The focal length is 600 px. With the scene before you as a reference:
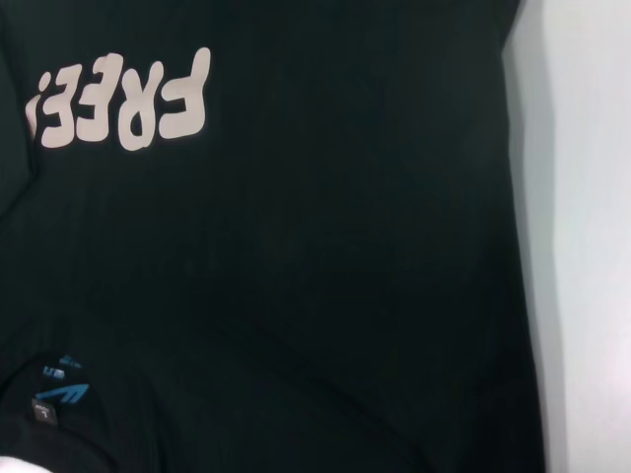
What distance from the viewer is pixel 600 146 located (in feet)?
0.641

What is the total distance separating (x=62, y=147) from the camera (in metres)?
0.378

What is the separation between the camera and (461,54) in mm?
227

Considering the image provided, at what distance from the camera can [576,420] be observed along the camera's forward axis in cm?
18.6

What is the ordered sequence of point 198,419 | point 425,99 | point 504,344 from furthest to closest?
point 198,419 > point 425,99 > point 504,344

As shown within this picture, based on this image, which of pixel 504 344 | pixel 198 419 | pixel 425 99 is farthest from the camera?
pixel 198 419

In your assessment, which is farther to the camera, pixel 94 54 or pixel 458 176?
pixel 94 54

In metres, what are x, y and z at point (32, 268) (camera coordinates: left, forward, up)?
(0.179, 0.373, -0.019)

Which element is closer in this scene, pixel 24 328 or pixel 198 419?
pixel 198 419

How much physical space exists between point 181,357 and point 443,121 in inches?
6.40

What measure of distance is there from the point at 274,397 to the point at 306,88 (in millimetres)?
136

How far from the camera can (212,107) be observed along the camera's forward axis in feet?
0.995

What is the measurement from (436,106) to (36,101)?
0.969 feet

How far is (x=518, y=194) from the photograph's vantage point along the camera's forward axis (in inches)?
8.20

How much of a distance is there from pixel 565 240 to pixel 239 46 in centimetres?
18.5

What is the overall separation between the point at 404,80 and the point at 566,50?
0.198 ft

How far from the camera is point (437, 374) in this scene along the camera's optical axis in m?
0.213

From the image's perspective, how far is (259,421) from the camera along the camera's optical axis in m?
0.254

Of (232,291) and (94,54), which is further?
(94,54)

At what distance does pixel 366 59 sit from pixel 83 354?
21.8 cm

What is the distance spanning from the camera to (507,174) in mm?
210

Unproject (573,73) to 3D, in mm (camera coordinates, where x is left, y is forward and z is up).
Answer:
(-85, 204, 56)

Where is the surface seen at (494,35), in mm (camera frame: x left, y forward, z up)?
(-63, 220, 74)
